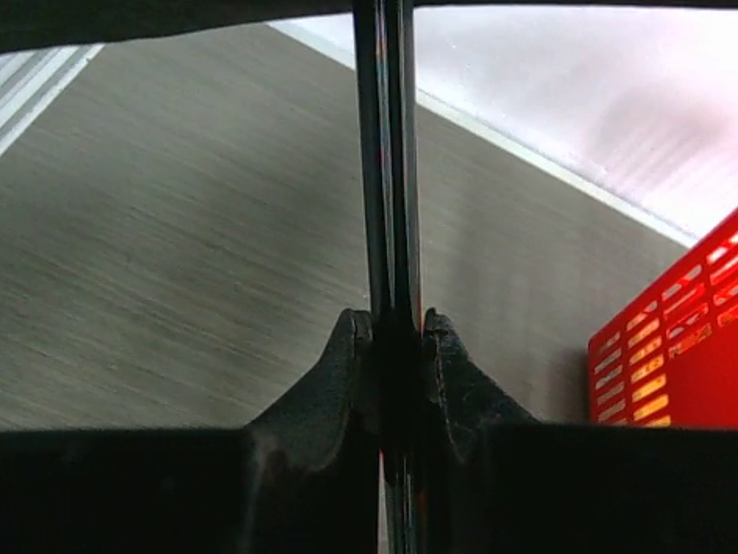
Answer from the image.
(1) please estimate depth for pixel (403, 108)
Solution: Maybe 10.4 centimeters.
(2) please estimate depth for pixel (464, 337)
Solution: Maybe 50.6 centimeters.
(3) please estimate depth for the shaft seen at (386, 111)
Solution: Maybe 10.4 centimeters.
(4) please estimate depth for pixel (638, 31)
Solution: Maybe 50.5 centimeters.
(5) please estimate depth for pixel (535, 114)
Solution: Maybe 61.5 centimeters.
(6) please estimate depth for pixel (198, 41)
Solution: Maybe 55.5 centimeters.
